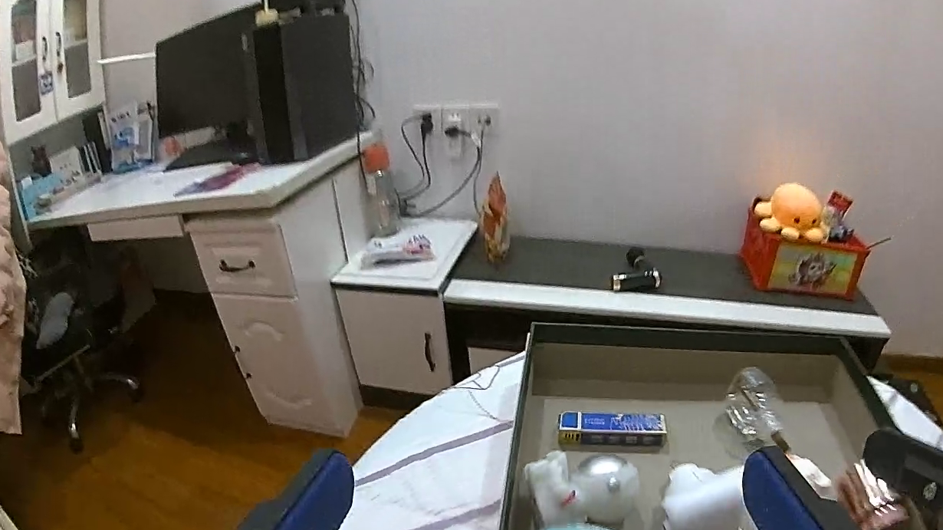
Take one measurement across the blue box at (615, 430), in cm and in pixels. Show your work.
Physical size: about 7.9 cm
Endpoints: (557, 429), (666, 432)
Size in the image = sqrt((666 - 557)^2 + (432 - 429)^2) = 109 px
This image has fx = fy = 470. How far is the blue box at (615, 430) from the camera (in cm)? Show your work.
Distance = focal length * physical size / size in the image = 470 * 7.9 / 109 = 34.1 cm
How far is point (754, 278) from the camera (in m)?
1.204
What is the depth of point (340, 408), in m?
1.206
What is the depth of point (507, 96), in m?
1.186
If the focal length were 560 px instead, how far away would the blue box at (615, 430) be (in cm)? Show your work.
Distance = focal length * physical size / size in the image = 560 * 7.9 / 109 = 40.6 cm
